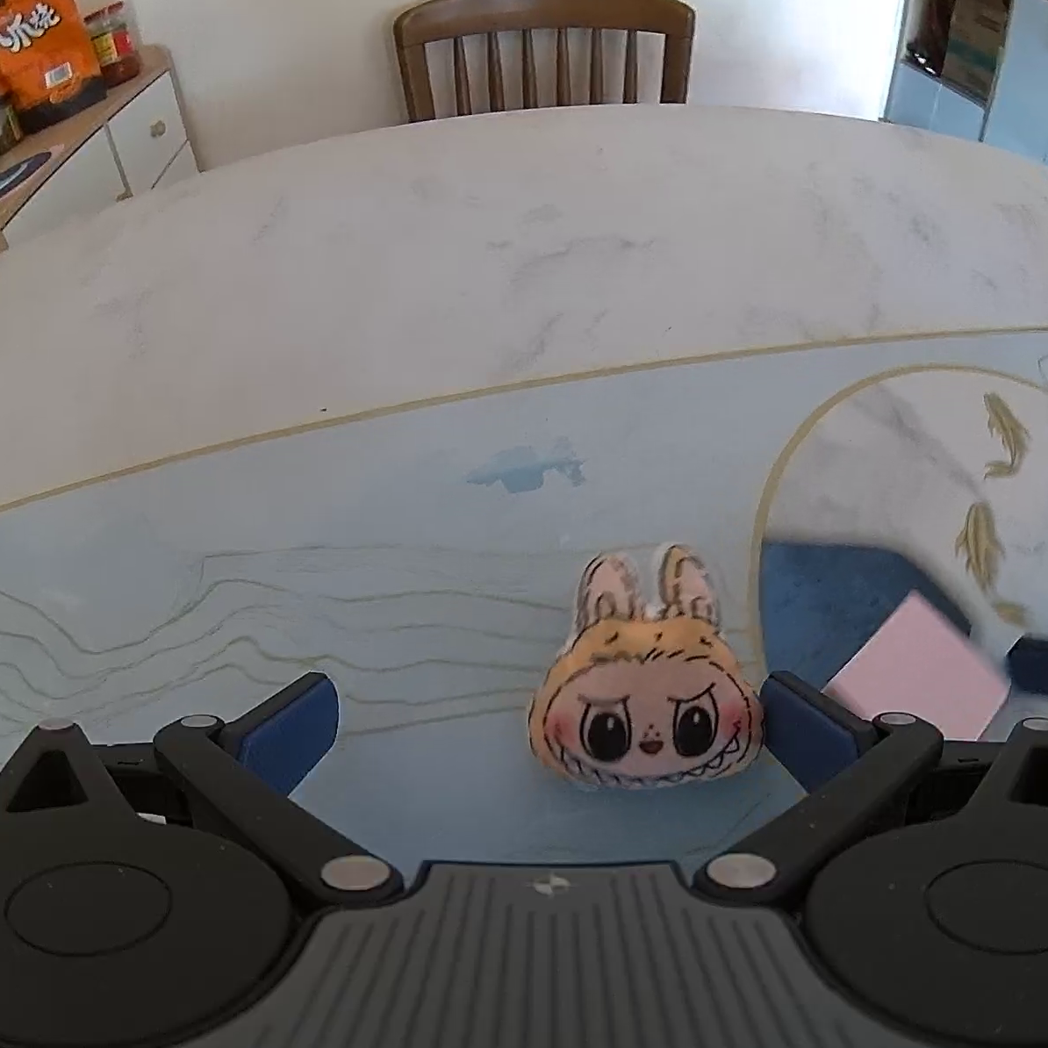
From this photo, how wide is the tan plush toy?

40 millimetres

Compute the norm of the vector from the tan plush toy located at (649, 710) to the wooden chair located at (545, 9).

1028 millimetres

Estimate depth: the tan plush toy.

126 millimetres

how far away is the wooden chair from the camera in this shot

766 millimetres

